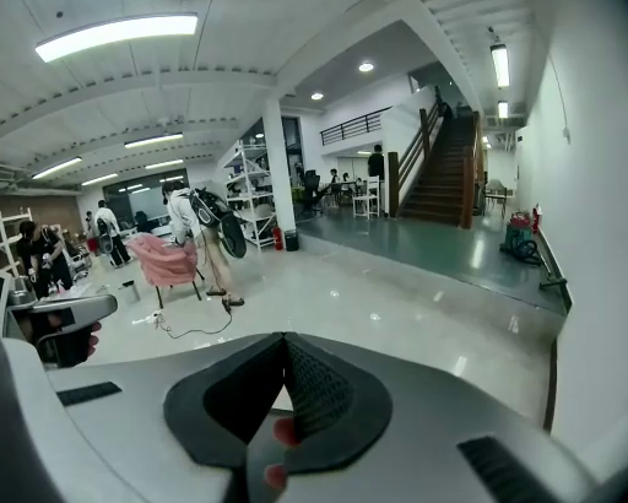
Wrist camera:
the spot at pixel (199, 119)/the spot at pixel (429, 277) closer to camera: the spot at pixel (429, 277)
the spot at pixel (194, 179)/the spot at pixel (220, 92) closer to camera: the spot at pixel (220, 92)
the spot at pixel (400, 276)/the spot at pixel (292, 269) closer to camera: the spot at pixel (400, 276)
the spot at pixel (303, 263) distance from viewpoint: 2.74 meters
